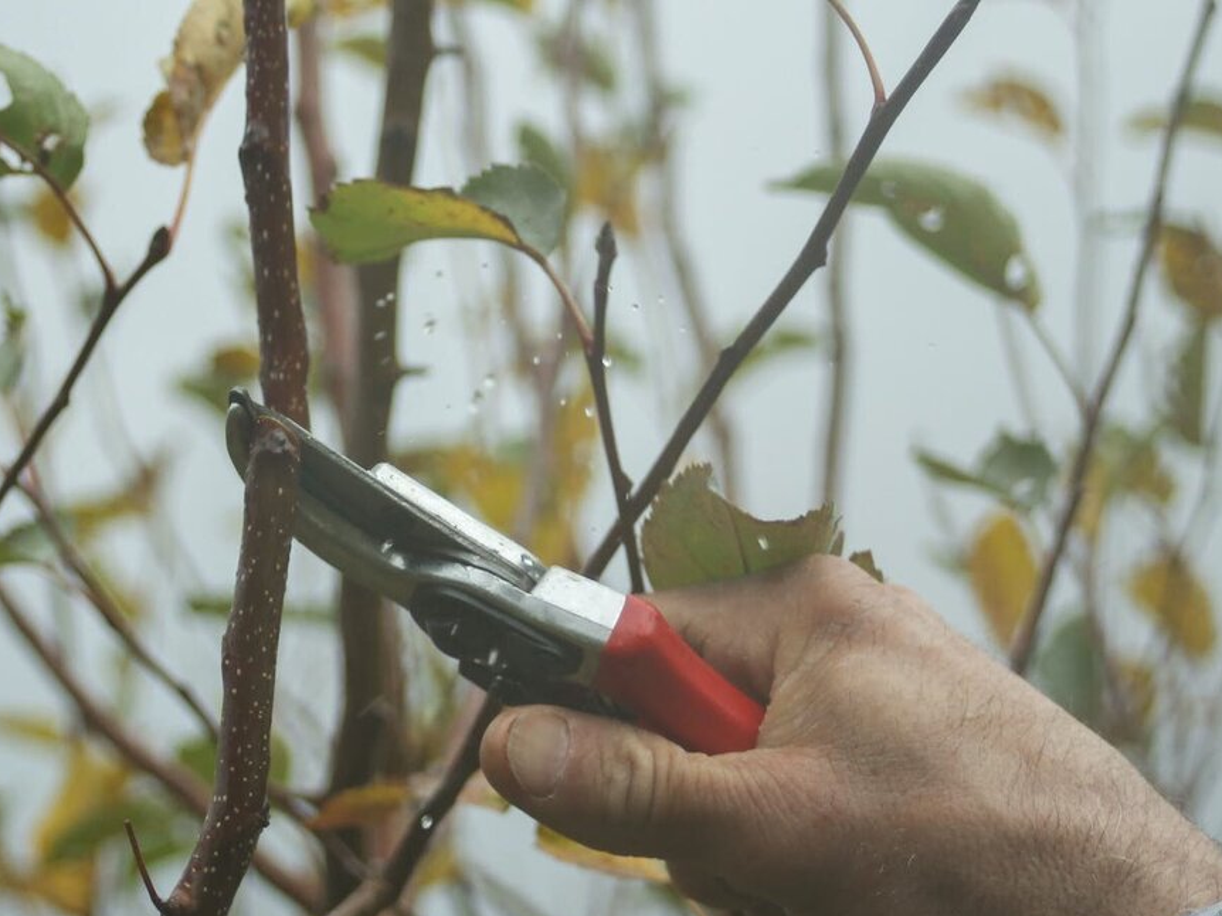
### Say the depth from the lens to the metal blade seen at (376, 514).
0.495 m

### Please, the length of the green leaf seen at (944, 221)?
0.064 m

